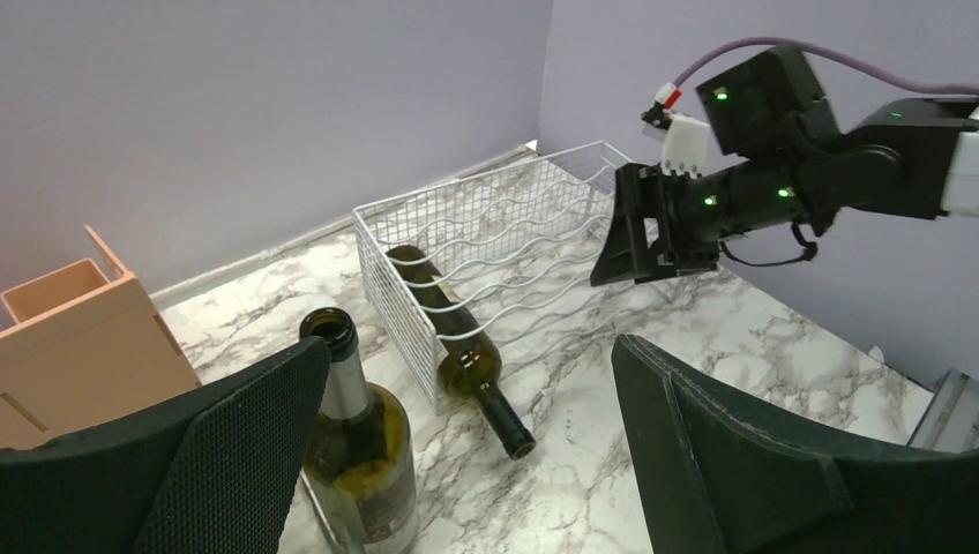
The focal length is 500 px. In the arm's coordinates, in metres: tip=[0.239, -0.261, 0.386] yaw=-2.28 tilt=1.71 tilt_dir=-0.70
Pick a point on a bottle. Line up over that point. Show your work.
Bottle: pixel (470, 368)
Spot straight below the gripper: below the picture
Error right in the picture ≈ 0.008 m
Error up in the picture ≈ 0.226 m
Picture right, in the arm's axes = (cos(yaw), sin(yaw)) = (cos(-2.28), sin(-2.28)) = (-0.651, -0.759)
Picture up, in the arm's axes = (-sin(yaw), cos(yaw)) = (0.759, -0.651)
Move = error right × picture right + error up × picture up = 0.008 × (-0.651, -0.759) + 0.226 × (0.759, -0.651) = (0.166, -0.153) m
Target = tip + move = (0.239, -0.261) + (0.166, -0.153) = (0.405, -0.414) m
Length of the move = √(0.166² + (-0.153)²) = 0.226 m
Already lined up (within 0.02 m)? 0.226 ≥ 0.02, so no
